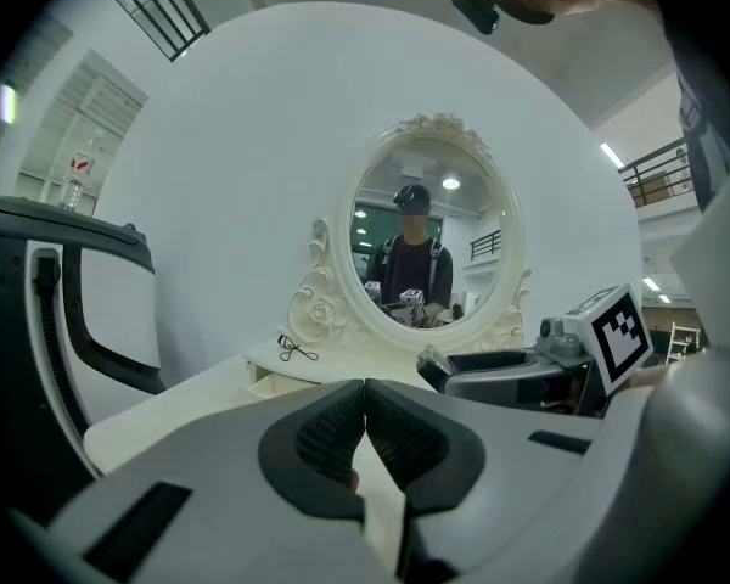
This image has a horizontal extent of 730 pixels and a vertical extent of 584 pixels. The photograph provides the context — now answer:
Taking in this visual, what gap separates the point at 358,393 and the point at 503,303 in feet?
1.684

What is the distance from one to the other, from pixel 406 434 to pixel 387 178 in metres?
0.574

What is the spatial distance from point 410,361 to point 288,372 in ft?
0.965

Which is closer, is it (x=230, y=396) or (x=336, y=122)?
(x=230, y=396)

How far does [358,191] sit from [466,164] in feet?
1.200

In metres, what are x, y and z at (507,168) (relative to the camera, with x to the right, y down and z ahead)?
(0.461, -0.398, 0.439)

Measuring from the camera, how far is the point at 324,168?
0.459m

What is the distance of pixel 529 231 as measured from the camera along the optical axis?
44.4 cm

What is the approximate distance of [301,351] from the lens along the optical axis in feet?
1.283

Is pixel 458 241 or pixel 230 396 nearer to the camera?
pixel 230 396

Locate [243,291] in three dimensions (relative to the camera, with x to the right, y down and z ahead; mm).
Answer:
(-358, -2, 489)

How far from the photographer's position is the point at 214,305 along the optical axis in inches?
19.34

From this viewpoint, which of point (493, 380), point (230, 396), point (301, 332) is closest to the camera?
point (493, 380)

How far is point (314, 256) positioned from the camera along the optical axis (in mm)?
450

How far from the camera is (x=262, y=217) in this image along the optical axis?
47.8 cm

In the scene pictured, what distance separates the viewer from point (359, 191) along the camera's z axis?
47.7 centimetres

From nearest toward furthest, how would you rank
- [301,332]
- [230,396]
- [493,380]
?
1. [493,380]
2. [230,396]
3. [301,332]

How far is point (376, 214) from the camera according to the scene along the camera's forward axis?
1.594 ft

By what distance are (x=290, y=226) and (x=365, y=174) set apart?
0.848 feet

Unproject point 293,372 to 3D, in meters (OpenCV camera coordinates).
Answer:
(-0.134, 0.153, 0.319)

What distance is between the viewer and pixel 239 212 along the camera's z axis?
0.479 metres

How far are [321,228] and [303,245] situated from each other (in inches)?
2.95

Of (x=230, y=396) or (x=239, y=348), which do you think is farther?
(x=239, y=348)
